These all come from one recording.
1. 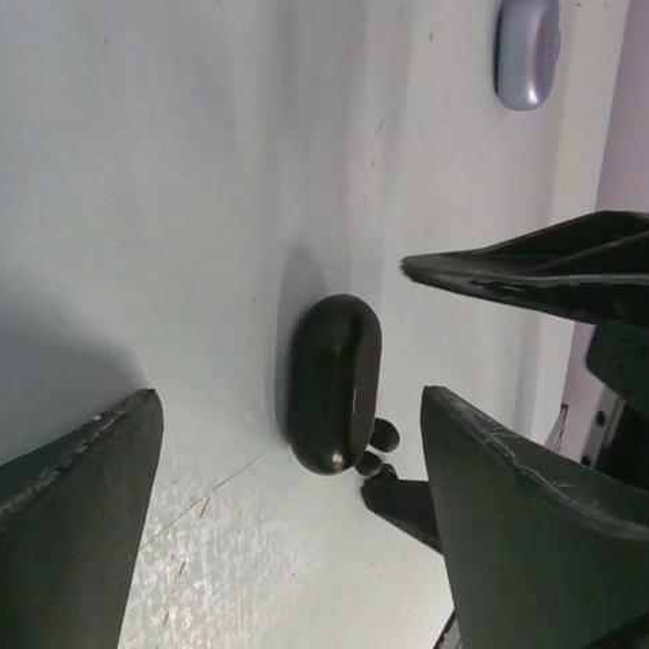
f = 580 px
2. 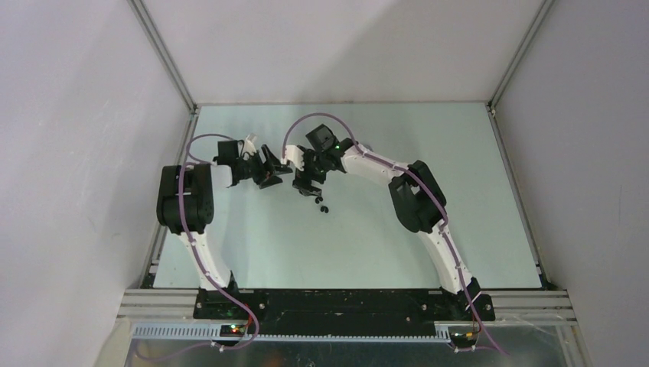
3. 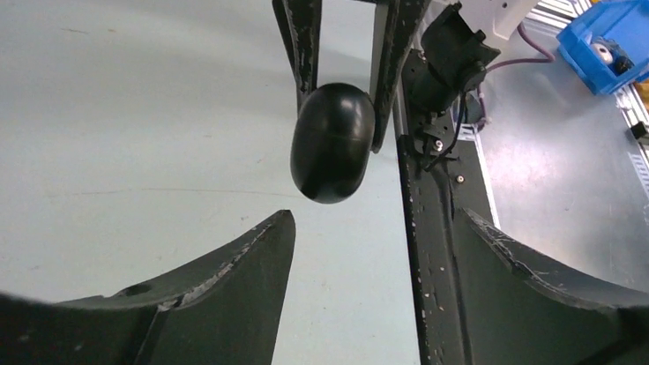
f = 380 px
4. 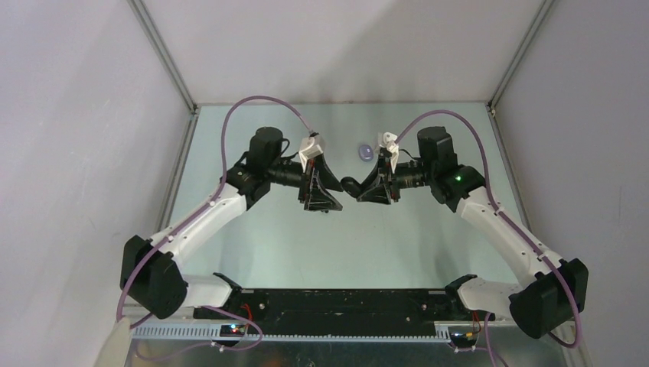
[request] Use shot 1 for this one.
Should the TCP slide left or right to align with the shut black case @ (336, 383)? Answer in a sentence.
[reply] Measured against the claw, the shut black case @ (336, 383) lies right.
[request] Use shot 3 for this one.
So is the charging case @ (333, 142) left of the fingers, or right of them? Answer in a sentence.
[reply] Measured against the claw, the charging case @ (333, 142) lies left.
